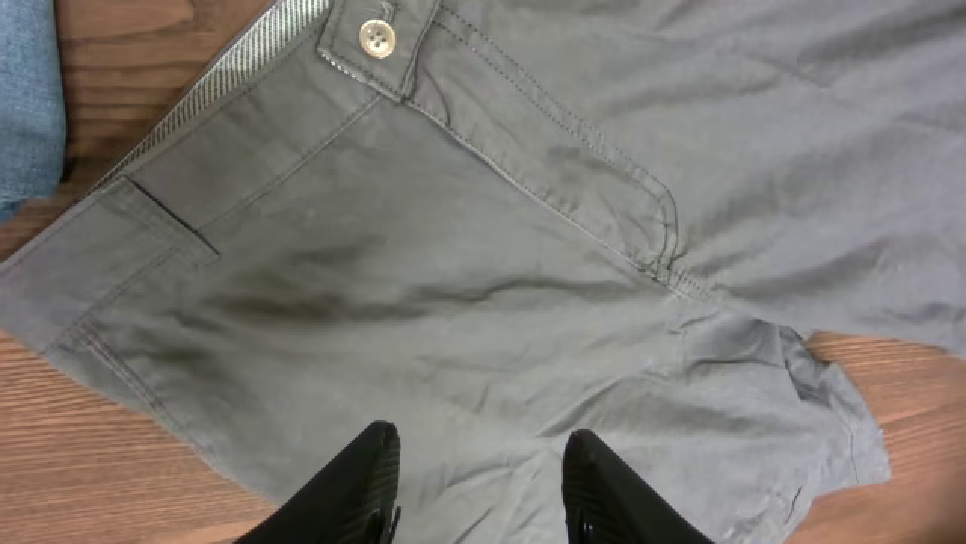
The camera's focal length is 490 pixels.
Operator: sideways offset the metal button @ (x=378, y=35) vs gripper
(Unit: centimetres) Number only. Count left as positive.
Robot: 4.6
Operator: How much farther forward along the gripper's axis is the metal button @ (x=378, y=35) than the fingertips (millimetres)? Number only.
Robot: 165
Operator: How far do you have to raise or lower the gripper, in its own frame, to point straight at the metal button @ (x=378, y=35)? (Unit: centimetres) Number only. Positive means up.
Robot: 7.2
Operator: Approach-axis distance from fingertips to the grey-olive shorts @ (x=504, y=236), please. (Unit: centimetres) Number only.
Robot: 17.3
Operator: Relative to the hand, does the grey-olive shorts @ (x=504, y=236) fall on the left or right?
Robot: right
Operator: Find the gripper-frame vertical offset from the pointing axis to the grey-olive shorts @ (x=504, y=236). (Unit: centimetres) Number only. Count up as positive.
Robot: -2.5
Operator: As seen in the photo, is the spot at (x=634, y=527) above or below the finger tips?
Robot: below
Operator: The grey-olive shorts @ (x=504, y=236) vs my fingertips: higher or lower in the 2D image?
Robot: higher
